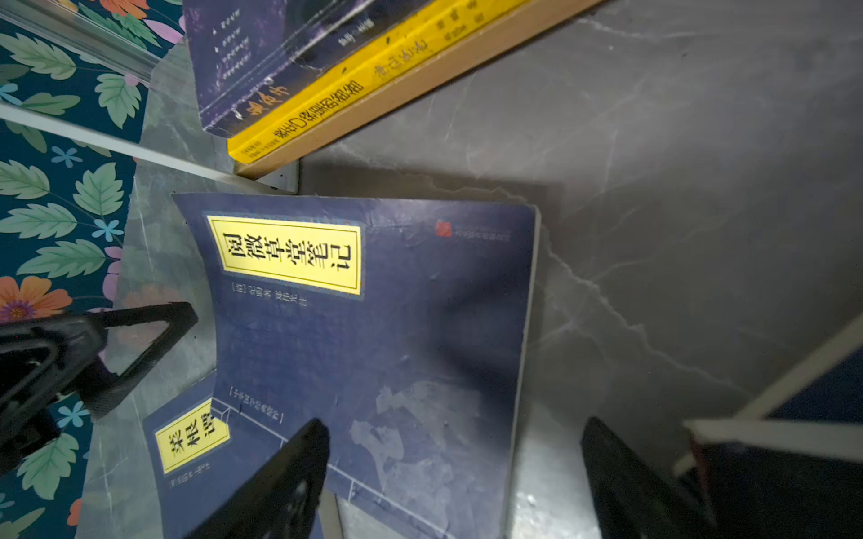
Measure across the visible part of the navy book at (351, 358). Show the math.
Actual span ≈ 12.8 cm
Edges: (347, 500), (357, 198)
Span in the image = √((357 − 347)² + (500 − 198)²) = 302 px
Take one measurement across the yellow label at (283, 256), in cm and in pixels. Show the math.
Actual span ≈ 3.0 cm
Edges: (282, 279), (287, 221)
Span in the image = √((287 − 282)² + (279 − 221)²) = 58 px
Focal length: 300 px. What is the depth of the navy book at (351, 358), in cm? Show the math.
Distance from the camera = focal length × actual span ÷ span in the image = 300 × 12.8 ÷ 302 = 12.7 cm
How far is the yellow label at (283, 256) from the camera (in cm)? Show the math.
Distance from the camera = focal length × actual span ÷ span in the image = 300 × 3.0 ÷ 58 = 15.5 cm
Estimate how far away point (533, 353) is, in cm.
11.7
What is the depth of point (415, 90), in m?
0.127
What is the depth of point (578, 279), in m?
0.112
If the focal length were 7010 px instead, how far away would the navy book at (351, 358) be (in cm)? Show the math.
Distance from the camera = focal length × actual span ÷ span in the image = 7010 × 12.8 ÷ 302 = 297.1 cm
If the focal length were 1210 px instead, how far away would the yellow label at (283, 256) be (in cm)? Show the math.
Distance from the camera = focal length × actual span ÷ span in the image = 1210 × 3.0 ÷ 58 = 62.6 cm
